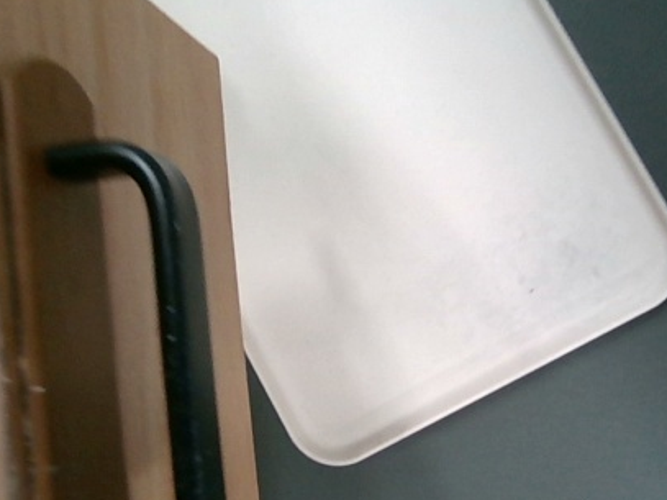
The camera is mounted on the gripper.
Query: I need to know: is the spot at pixel (92, 290) nearer the camera than the spot at pixel (512, 159) is? (yes/no)
Result: Yes
Query: How far away does the spot at pixel (351, 295) sit from the point where this was shot?
Result: Approx. 40.5 cm
Query: please estimate depth for the spot at pixel (295, 10)
Result: Approx. 42.3 cm
Query: Work out how far the spot at pixel (612, 313) is from the spot at pixel (512, 159).
Result: Approx. 11.1 cm
Query: The spot at pixel (295, 10) and the spot at pixel (607, 481): distance?
Result: Approx. 35.5 cm
Query: Give the depth of the spot at pixel (607, 481) relative to the camera.
Result: Approx. 35.7 cm
